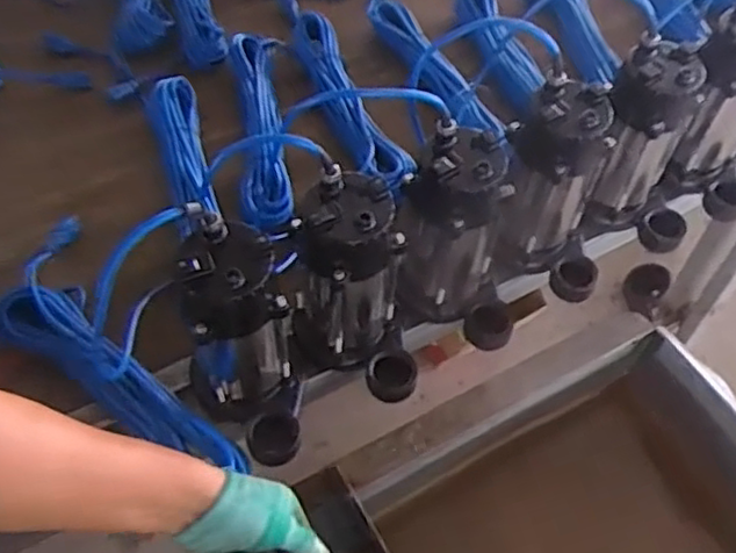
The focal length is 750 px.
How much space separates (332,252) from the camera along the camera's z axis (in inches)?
27.46

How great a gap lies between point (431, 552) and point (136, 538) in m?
0.819

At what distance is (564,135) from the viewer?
0.774 meters

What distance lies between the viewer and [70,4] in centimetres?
123.4

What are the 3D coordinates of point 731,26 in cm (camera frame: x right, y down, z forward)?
(42.4, -29.1, 87.4)

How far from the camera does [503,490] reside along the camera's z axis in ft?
3.191

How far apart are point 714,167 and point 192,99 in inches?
28.98

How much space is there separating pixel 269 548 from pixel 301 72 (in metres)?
0.698

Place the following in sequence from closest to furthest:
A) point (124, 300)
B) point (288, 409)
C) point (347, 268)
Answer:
point (347, 268), point (288, 409), point (124, 300)

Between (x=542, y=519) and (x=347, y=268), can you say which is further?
(x=542, y=519)

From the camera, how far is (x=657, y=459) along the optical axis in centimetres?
93.7

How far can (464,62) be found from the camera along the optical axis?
1.187 metres

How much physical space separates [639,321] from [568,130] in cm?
27.7

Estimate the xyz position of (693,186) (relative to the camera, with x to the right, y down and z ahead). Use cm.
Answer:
(44.2, -12.2, 102.0)

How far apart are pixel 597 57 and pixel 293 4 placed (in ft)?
1.596

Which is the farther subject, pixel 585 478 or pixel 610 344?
pixel 585 478

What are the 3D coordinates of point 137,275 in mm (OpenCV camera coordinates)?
(-289, -1, 941)

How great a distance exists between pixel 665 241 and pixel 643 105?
217mm

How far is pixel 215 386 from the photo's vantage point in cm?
76.7

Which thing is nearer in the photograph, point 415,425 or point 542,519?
point 415,425

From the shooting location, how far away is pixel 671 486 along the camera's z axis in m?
0.922

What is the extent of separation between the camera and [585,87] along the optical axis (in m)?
0.807

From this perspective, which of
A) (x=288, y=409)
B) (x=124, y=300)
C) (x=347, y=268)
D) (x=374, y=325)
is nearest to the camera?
(x=347, y=268)
